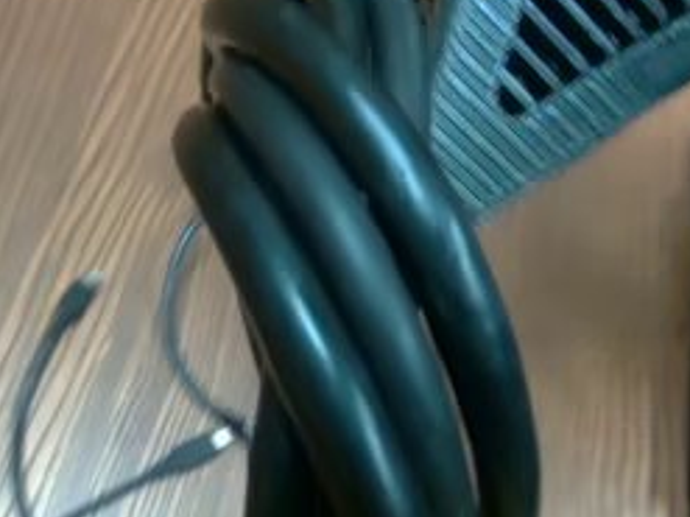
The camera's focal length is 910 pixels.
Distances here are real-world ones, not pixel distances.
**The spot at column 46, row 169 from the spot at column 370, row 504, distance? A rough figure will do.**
48 centimetres

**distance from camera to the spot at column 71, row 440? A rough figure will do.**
44 centimetres

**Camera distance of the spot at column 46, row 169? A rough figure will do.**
51 centimetres

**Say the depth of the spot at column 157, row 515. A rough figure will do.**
43 centimetres

